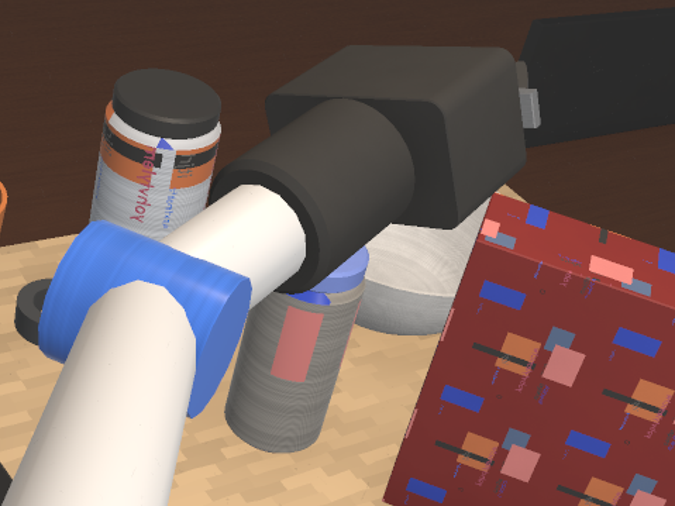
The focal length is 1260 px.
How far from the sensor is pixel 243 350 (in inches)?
30.31

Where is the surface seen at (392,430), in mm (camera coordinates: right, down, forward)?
(37, 119, 841)

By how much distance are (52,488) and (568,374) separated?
0.45 meters

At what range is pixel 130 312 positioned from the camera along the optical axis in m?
0.40

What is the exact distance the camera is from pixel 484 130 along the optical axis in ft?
1.75

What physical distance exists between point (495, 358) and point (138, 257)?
0.33 metres

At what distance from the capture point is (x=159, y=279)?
1.386 feet

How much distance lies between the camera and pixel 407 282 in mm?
985

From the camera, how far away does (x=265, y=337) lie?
2.447 ft

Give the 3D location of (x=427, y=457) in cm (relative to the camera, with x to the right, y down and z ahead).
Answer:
(5.4, 12.2, 75.5)

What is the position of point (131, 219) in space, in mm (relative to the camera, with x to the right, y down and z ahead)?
(-138, -23, 841)

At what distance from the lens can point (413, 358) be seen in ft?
2.99

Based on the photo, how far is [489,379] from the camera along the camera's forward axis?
28.19 inches

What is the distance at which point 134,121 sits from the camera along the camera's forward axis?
0.81 meters
